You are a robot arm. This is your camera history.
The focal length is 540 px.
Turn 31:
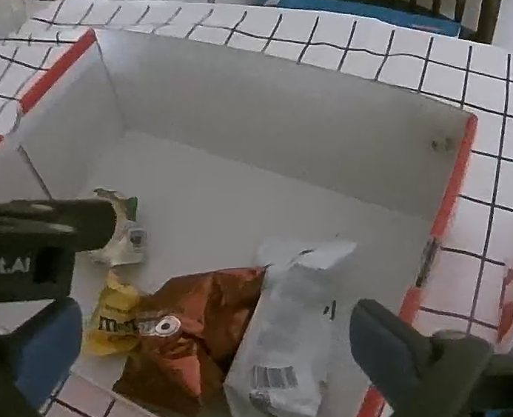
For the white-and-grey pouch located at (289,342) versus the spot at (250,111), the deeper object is the spot at (250,111).
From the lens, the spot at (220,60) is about 343 mm away.
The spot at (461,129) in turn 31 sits 289 mm from the camera.
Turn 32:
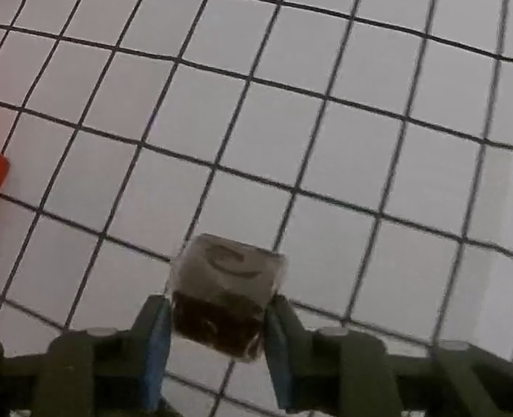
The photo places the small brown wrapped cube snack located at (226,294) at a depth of 139 mm.
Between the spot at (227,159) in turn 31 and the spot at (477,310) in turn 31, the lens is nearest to the spot at (477,310) in turn 31.
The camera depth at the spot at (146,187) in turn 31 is 410 mm.
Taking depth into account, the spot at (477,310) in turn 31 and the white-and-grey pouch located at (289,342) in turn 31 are 122 mm apart.
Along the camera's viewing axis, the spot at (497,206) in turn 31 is 365 mm out.
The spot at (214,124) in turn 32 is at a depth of 251 mm.
